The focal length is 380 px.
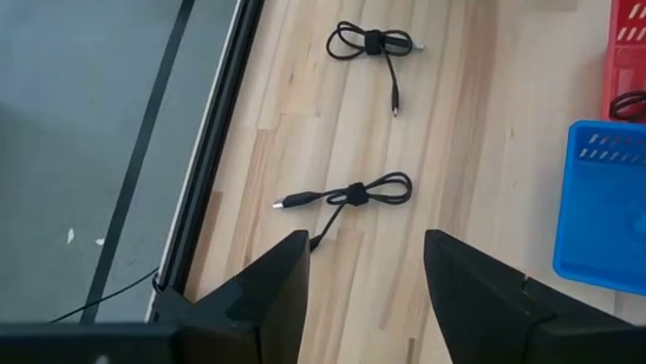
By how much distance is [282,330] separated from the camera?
0.074 metres

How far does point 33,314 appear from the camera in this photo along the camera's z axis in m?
1.536

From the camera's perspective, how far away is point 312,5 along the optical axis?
1.482 ft

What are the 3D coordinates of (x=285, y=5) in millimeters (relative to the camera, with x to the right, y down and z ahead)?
(-46, -214, 465)

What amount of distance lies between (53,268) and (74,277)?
12.5 centimetres

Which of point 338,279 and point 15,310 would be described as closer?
point 338,279

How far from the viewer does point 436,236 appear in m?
0.102

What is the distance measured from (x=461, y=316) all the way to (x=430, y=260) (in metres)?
0.020

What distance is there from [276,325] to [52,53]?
238.0 centimetres

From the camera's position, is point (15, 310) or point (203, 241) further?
point (15, 310)

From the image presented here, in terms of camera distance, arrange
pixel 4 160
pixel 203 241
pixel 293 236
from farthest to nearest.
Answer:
1. pixel 4 160
2. pixel 203 241
3. pixel 293 236

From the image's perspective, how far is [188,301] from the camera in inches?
14.87

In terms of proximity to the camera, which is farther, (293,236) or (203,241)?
(203,241)

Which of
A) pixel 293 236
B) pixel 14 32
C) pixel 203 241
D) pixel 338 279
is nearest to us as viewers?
pixel 293 236

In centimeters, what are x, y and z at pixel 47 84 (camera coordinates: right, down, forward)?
(-132.7, -47.0, 187.2)

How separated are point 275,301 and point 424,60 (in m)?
0.368

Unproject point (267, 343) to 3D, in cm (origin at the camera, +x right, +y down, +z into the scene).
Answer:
(-0.9, 2.7, 6.4)

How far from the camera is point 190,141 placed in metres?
1.505

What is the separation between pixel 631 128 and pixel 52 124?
6.985 feet

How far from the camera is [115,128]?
1655mm

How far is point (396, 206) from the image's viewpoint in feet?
1.181

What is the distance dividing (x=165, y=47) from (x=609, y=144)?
176.4 cm

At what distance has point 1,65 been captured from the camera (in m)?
2.027
